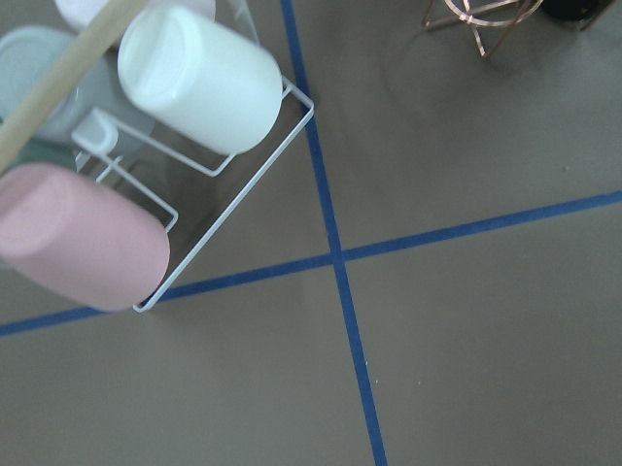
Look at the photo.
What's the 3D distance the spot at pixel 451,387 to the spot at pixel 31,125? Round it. 14 in
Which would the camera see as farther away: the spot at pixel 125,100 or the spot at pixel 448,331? The spot at pixel 448,331
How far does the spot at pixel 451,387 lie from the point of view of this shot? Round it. 15 in
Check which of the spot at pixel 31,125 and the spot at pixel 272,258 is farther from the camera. The spot at pixel 272,258
